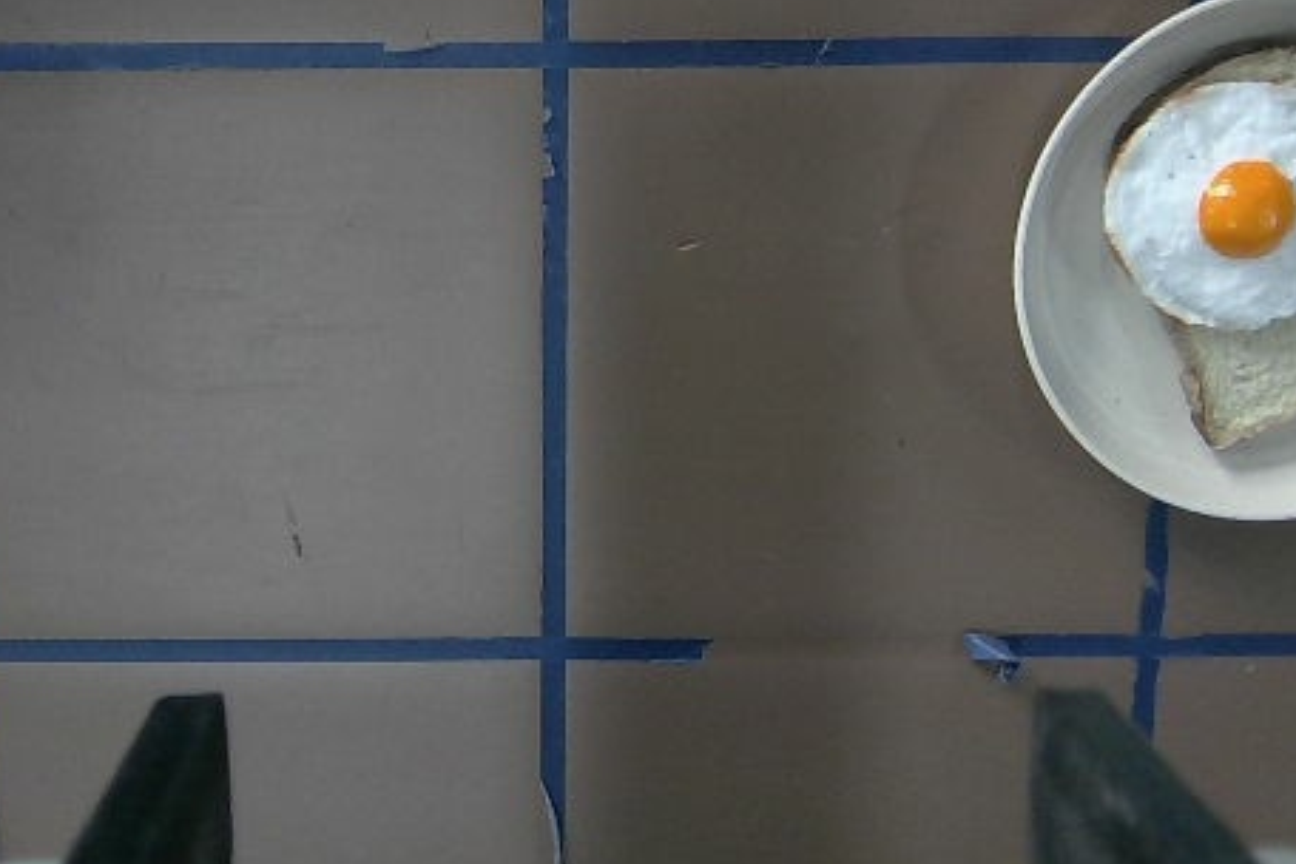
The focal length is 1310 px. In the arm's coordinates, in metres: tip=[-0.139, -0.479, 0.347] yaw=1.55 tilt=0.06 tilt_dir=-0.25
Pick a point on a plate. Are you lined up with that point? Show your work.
Plate: at (1098, 348)
Where the gripper would land: (561, 258)
Offset right in the picture ≈ 0.205 m
Offset up in the picture ≈ -0.036 m
Picture right, in the arm's axes = (cos(yaw), sin(yaw)) = (cos(1.55), sin(1.55)) = (0.021, 1.000)
Picture up, in the arm's axes = (-sin(yaw), cos(yaw)) = (-1.000, 0.021)
Move = offset right * picture right + offset up * picture up = 0.205 * (0.021, 1.000) + (-0.036) * (-1.000, 0.021) = (0.040, 0.204) m
Goal = tip + move = (-0.139, -0.479) + (0.040, 0.204) = (-0.099, -0.275) m
Length of the move = sqrt(0.040^2 + 0.204^2) = 0.208 m
Lined up (within 0.02 m)? 0.208 >= 0.02, so no
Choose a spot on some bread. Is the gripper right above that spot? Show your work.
Bread: at (1251, 379)
Where the gripper would land: (561, 258)
Offset right in the picture ≈ 0.259 m
Offset up in the picture ≈ -0.046 m
Picture right, in the arm's axes = (cos(yaw), sin(yaw)) = (cos(1.55), sin(1.55)) = (0.021, 1.000)
Picture up, in the arm's axes = (-sin(yaw), cos(yaw)) = (-1.000, 0.021)
Move = offset right * picture right + offset up * picture up = 0.259 * (0.021, 1.000) + (-0.046) * (-1.000, 0.021) = (0.051, 0.258) m
Goal = tip + move = (-0.139, -0.479) + (0.051, 0.258) = (-0.088, -0.221) m
Length of the move = sqrt(0.051^2 + 0.258^2) = 0.263 m
Lined up (within 0.02 m)? 0.263 >= 0.02, so no
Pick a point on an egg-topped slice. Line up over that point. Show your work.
Egg-topped slice: at (1232, 186)
Where the gripper would land: (561, 258)
Offset right in the picture ≈ 0.238 m
Offset up in the picture ≈ 0.029 m
Picture right, in the arm's axes = (cos(yaw), sin(yaw)) = (cos(1.55), sin(1.55)) = (0.021, 1.000)
Picture up, in the arm's axes = (-sin(yaw), cos(yaw)) = (-1.000, 0.021)
Move = offset right * picture right + offset up * picture up = 0.238 * (0.021, 1.000) + 0.029 * (-1.000, 0.021) = (-0.024, 0.239) m
Goal = tip + move = (-0.139, -0.479) + (-0.024, 0.239) = (-0.163, -0.240) m
Length of the move = sqrt((-0.024)^2 + 0.239^2) = 0.240 m
Already lined up (within 0.02 m)? 0.240 >= 0.02, so no
